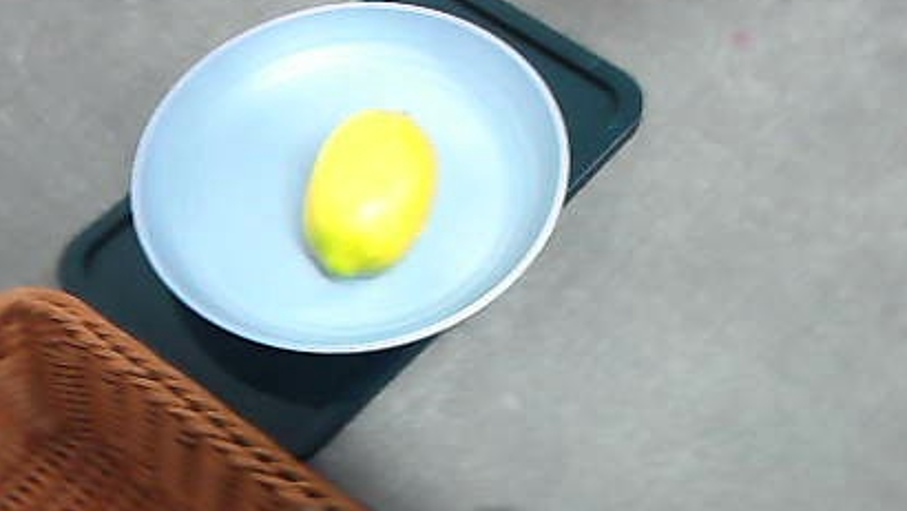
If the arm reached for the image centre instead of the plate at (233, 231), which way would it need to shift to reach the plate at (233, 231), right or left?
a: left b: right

a

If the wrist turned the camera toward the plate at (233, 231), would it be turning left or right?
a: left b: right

a

